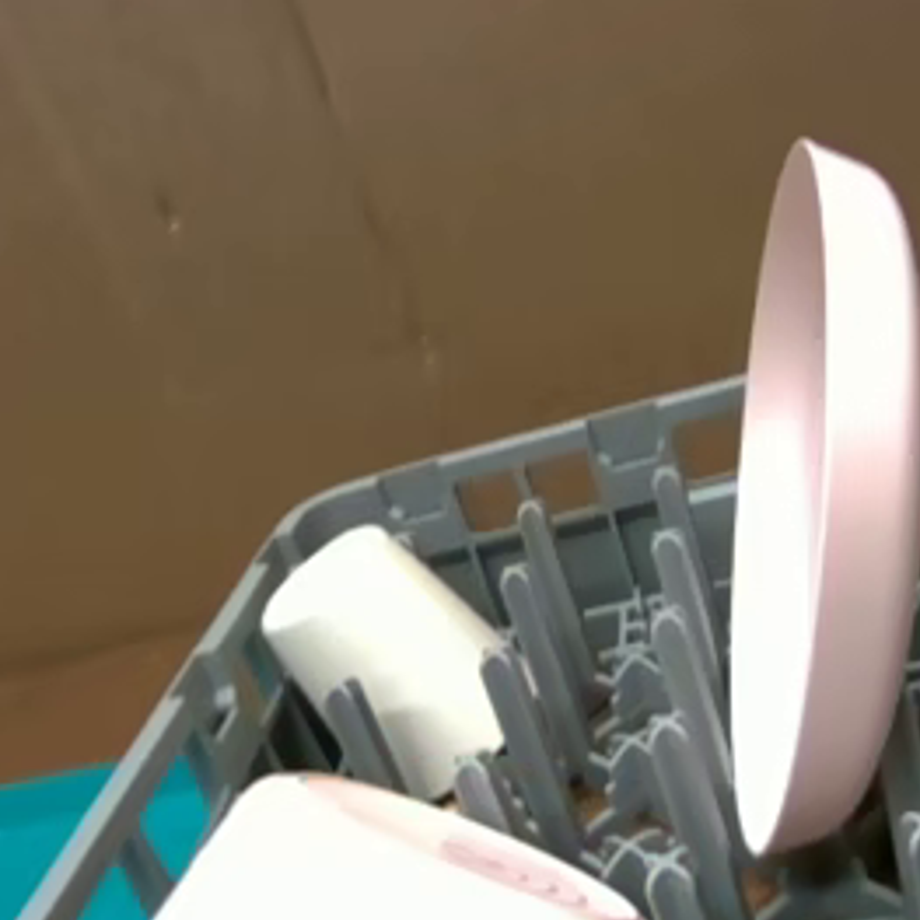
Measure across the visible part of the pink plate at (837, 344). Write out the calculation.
True size ≈ 15.0 cm
Edge pixels: (810, 840), (850, 163)
Apparent size = √((850 - 810)² + (840 - 163)²) = 678 px
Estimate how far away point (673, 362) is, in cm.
58.0
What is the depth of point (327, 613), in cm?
38.5
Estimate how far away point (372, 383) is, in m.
0.611
